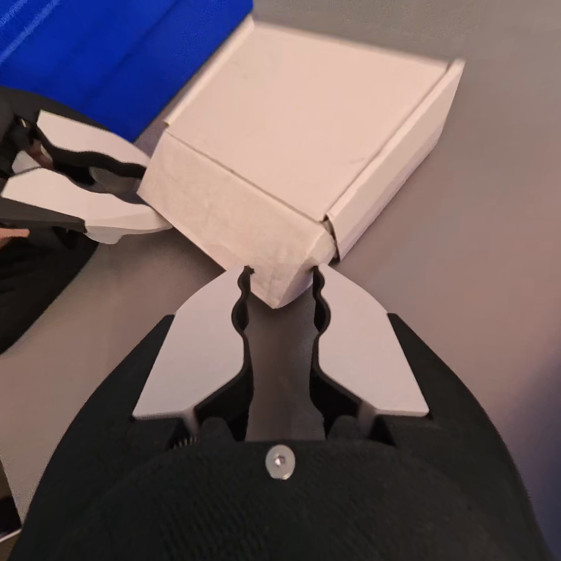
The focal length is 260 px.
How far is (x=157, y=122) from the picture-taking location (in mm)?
283

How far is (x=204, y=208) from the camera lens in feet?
0.537

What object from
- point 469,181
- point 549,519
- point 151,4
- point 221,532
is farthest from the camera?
point 151,4

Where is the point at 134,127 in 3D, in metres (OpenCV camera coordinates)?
(-0.156, -0.162, 0.277)

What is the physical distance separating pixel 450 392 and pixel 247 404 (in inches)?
2.21

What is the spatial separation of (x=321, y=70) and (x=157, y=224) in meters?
0.150

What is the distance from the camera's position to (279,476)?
0.051 meters

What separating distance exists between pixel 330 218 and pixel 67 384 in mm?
241

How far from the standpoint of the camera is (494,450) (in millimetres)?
55

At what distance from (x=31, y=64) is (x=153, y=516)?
0.303 meters

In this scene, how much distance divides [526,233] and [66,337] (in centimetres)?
34.3

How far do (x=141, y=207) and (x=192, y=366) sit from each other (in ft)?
0.511

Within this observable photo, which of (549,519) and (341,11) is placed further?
(341,11)

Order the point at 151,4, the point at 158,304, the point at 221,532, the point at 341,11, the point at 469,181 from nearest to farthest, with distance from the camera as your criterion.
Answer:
1. the point at 221,532
2. the point at 469,181
3. the point at 158,304
4. the point at 151,4
5. the point at 341,11

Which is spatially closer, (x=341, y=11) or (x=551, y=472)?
(x=551, y=472)

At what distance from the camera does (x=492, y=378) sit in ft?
0.424

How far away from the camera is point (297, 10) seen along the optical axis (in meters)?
0.270

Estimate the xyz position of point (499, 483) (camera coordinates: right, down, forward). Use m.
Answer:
(0.043, 0.040, 0.050)

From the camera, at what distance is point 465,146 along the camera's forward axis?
172 millimetres

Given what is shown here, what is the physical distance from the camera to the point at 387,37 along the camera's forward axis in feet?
0.727

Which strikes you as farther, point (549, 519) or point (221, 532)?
point (549, 519)

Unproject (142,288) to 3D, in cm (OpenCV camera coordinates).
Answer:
(-11.6, 0.7, 21.7)

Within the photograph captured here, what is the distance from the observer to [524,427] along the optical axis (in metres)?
0.120
